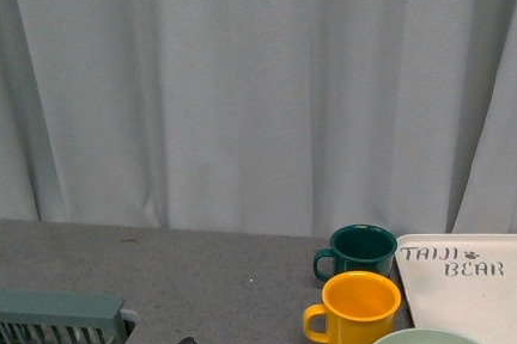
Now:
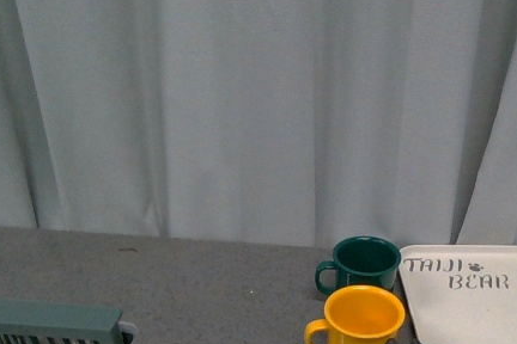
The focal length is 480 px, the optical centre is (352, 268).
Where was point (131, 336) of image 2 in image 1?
[132, 323]
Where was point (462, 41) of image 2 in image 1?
[455, 31]
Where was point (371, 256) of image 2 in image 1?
[368, 243]
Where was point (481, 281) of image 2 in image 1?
[477, 268]
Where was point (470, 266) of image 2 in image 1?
[466, 254]
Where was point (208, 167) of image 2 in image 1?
[207, 159]
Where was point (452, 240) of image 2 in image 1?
[448, 229]
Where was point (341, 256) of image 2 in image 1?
[338, 243]
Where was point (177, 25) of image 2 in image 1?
[175, 18]
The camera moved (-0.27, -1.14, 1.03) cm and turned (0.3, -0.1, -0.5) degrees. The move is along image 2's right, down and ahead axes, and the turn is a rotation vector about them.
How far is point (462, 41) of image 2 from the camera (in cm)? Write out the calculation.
Match in image 1: (455, 31)
Lens distortion: small
With the camera's turn undone = (455, 31) rotated by (-0.3, 0.1, 0.5) degrees = (458, 35)
Disparity in y = 35 - 41 = -6 px, too small to triangulate
Depth ≈ 52.1 cm
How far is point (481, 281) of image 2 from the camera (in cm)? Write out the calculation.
Match in image 1: (477, 268)
Lens distortion: small
With the camera's turn undone = (477, 268) rotated by (-0.3, 0.1, 0.5) degrees = (478, 272)
Disparity in y = 272 - 281 = -9 px, too small to triangulate
Depth ≈ 61.9 cm
